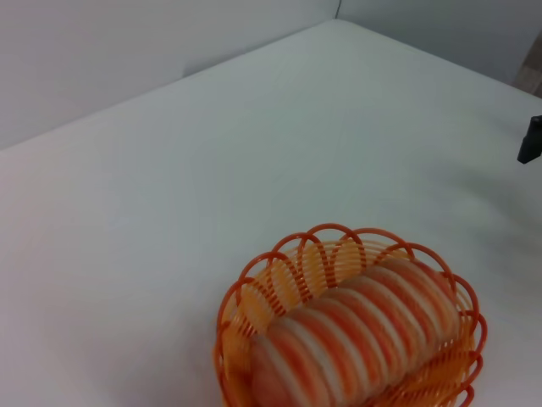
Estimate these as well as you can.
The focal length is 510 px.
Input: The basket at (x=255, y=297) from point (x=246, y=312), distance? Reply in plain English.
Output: ~0.010 m
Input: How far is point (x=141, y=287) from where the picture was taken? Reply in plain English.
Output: Around 0.330 m.
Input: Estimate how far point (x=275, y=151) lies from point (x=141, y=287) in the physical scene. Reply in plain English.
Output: Roughly 0.209 m in a straight line.
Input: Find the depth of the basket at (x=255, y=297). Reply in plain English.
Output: The basket at (x=255, y=297) sits about 0.296 m away.
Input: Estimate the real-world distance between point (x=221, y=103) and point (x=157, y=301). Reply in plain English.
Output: It comes to 0.277 m.
